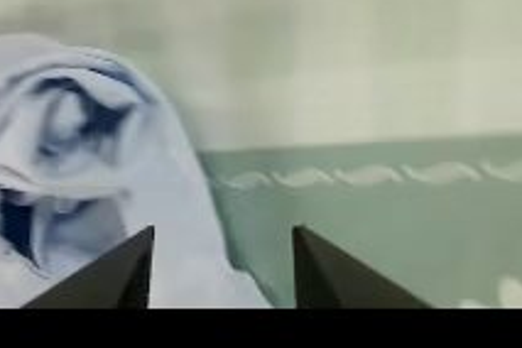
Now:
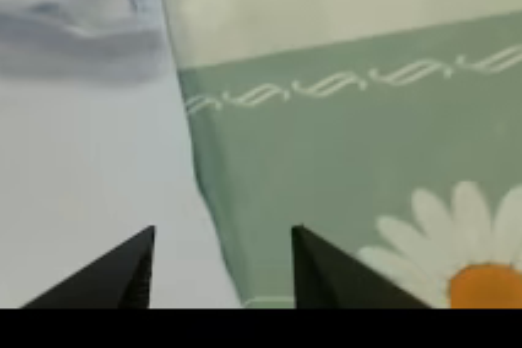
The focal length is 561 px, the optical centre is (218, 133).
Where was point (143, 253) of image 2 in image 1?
on the gripper
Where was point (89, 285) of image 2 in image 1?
on the gripper
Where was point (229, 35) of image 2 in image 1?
[373, 121]
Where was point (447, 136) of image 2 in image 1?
out of view
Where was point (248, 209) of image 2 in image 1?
hidden
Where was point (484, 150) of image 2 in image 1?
out of view
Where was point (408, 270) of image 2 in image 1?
out of view
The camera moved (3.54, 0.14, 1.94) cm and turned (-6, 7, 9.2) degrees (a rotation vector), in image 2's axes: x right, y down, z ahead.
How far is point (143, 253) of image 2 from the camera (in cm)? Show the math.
Match in image 1: it moves with the camera, so can't triangulate
Estimated depth ~ 16.9 cm
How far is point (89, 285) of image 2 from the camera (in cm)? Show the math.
Match in image 1: it moves with the camera, so can't triangulate
Estimated depth ~ 14.1 cm
